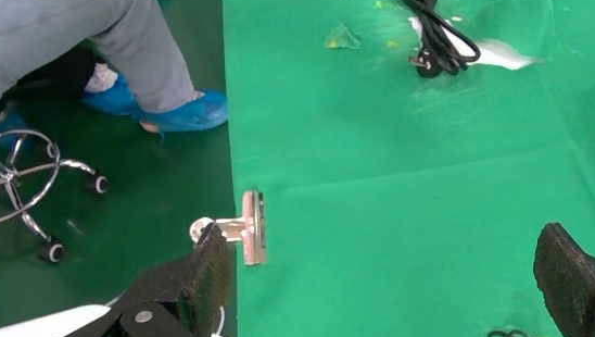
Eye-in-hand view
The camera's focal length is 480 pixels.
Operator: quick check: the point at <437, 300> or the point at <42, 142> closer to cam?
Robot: the point at <437, 300>
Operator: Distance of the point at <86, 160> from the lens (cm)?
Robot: 148.8 centimetres
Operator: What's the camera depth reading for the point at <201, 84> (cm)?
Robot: 168.0 centimetres
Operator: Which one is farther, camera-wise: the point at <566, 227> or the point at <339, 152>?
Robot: the point at <339, 152>
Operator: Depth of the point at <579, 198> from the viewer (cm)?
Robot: 41.7 centimetres
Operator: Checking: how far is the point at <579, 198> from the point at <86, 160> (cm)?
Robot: 139.2 centimetres
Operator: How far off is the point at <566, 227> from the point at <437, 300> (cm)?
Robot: 14.0 centimetres
